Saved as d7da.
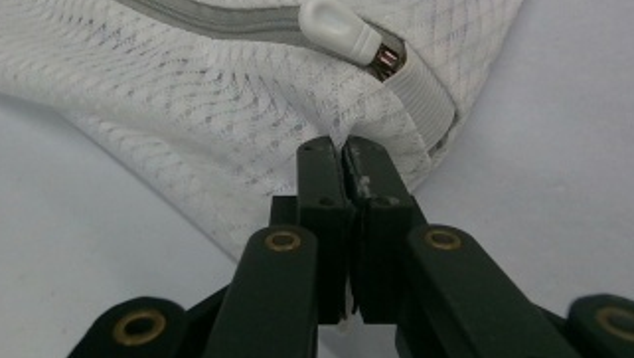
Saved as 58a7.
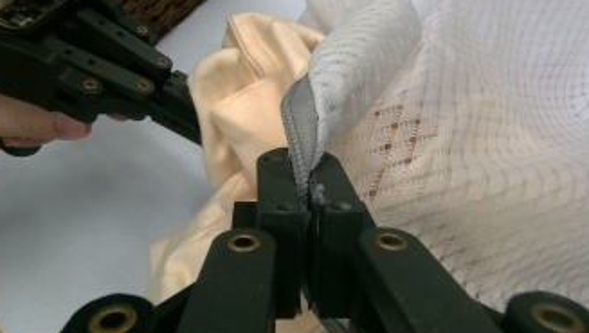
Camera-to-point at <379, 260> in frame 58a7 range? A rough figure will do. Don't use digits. Seven centimetres
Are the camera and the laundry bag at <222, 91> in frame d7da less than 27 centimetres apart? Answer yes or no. Yes
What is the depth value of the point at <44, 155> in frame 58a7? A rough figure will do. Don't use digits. Thirty-one centimetres
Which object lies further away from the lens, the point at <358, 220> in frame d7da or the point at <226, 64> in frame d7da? The point at <226, 64> in frame d7da
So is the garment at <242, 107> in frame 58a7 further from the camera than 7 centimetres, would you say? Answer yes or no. Yes
